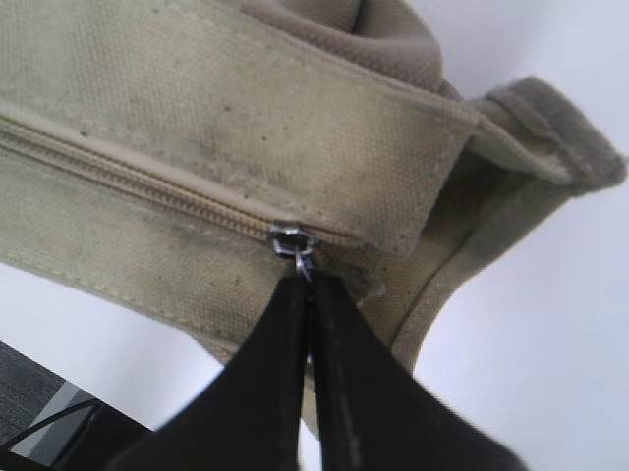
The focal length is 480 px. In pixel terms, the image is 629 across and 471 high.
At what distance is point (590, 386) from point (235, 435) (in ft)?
0.96

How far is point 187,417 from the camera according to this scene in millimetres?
67

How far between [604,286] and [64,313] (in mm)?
354

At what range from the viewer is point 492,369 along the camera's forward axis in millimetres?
297

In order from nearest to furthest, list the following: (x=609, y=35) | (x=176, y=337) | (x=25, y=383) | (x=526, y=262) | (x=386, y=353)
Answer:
(x=386, y=353) < (x=609, y=35) < (x=526, y=262) < (x=176, y=337) < (x=25, y=383)

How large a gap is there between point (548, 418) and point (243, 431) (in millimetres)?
295

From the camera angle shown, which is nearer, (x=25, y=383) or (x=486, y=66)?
(x=486, y=66)

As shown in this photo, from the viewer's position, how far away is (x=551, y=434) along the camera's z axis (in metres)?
0.30

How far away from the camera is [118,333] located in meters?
0.34

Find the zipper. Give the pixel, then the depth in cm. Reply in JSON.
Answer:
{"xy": [292, 240], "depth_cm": 11.6}

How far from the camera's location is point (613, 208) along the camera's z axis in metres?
0.27

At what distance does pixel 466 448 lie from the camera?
0.06 metres

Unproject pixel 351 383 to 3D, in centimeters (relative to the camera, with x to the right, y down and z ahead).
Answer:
(0.5, 2.6, 7.5)

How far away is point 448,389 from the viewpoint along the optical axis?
0.30 m

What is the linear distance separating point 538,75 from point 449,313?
0.474 feet

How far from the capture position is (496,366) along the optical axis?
29.6cm

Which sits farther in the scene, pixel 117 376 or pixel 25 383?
pixel 25 383

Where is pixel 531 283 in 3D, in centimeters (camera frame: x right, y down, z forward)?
(12.5, 3.8, 28.2)
